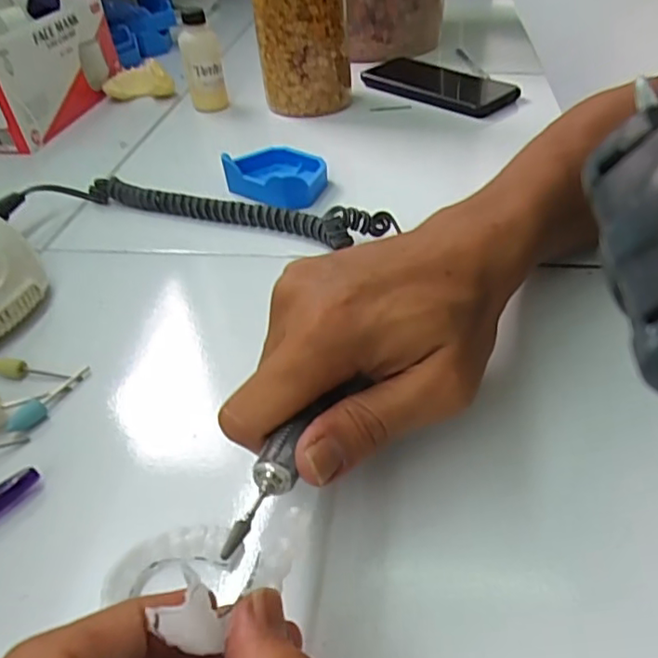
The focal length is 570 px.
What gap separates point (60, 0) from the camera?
1.990 feet

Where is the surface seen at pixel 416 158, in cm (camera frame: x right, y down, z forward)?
(9.3, -17.2, 59.1)

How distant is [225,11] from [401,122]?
546 millimetres

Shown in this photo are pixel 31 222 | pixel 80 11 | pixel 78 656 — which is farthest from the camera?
pixel 80 11

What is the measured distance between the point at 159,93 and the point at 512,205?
0.505m

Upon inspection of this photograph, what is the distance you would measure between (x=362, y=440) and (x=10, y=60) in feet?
1.637

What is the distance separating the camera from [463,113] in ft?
1.883

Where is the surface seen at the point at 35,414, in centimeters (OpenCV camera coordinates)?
(-14.3, 4.3, 29.4)

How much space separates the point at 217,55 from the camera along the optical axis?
59.3 centimetres

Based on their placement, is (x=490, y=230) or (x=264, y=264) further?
(x=264, y=264)

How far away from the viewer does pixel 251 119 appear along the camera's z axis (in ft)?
2.007

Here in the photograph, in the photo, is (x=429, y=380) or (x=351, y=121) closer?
(x=429, y=380)

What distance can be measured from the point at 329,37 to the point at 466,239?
0.382 meters

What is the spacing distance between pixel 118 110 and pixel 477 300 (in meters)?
0.557

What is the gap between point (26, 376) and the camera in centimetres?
32.0

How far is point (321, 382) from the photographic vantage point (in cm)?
21.2

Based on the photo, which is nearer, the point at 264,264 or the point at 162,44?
the point at 264,264

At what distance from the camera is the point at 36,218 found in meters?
0.457

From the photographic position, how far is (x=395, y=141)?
23.08 inches

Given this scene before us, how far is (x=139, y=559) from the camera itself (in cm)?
22.2

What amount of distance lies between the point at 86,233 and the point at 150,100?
0.279 metres

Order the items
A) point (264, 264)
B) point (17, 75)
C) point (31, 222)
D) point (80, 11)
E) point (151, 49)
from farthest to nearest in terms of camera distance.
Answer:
point (151, 49)
point (80, 11)
point (17, 75)
point (31, 222)
point (264, 264)

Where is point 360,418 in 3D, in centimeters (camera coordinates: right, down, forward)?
(1.2, 3.4, 20.9)
